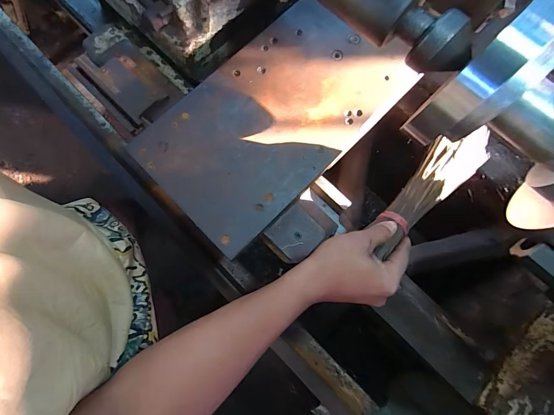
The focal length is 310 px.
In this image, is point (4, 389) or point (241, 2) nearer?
point (4, 389)

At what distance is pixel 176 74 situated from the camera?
513 millimetres

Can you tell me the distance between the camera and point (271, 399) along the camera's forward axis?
1.156 m

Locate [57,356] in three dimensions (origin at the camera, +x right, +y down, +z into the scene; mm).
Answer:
(-176, 118, 234)

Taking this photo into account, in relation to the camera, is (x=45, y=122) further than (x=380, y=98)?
Yes

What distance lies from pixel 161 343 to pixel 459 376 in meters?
0.440

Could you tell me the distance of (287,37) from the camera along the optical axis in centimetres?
47.0

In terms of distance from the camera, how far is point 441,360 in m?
0.504

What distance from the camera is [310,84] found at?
0.455 m

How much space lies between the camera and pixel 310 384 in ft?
1.976

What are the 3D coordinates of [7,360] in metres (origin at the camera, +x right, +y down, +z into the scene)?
(-0.178, 0.101, 0.190)

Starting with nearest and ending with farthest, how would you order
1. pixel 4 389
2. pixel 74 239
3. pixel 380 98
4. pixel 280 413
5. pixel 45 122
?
pixel 4 389 < pixel 74 239 < pixel 380 98 < pixel 280 413 < pixel 45 122

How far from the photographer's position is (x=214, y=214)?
16.12 inches

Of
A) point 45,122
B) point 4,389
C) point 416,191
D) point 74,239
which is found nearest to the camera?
point 4,389

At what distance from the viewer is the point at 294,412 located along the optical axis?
1.125 m

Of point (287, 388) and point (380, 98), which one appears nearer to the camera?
point (380, 98)

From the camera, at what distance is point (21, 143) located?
4.631ft

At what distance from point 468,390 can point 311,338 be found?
242 mm

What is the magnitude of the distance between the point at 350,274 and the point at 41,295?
288 mm

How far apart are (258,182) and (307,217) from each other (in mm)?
100

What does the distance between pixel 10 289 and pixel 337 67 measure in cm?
47.0

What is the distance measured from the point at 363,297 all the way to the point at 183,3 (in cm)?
45.4

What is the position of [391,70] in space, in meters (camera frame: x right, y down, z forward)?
(0.167, -0.205, 0.476)
